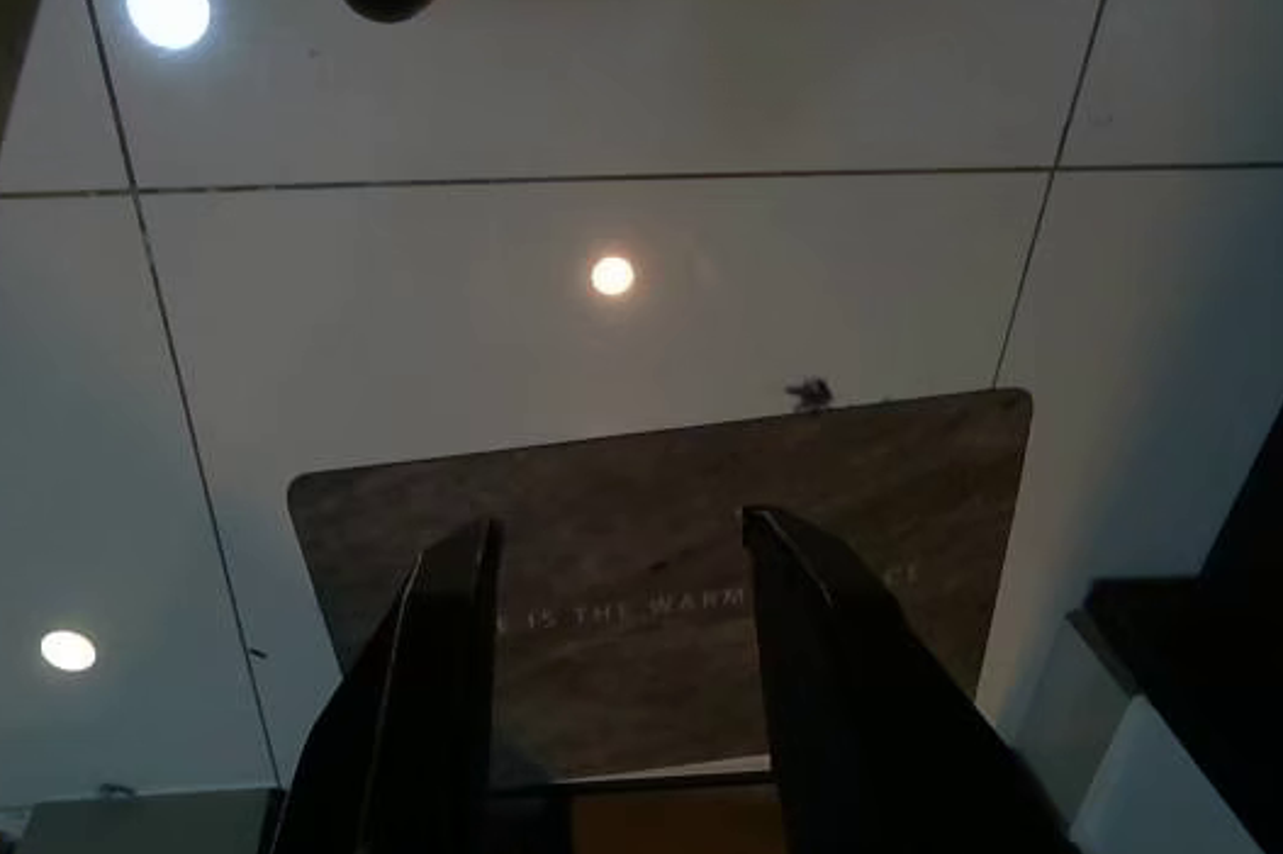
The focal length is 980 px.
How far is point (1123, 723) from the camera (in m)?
0.804
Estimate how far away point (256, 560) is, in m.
0.780
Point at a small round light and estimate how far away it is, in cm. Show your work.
Pixel: (166, 6)
Endpoints: (127, 7), (208, 7)
Apparent size = 208 - 127 = 81 px
Real size ≈ 4.6 cm
Distance = focal length × real size / apparent size = 980 × 4.6 / 81 = 55.7 cm
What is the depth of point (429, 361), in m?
0.690
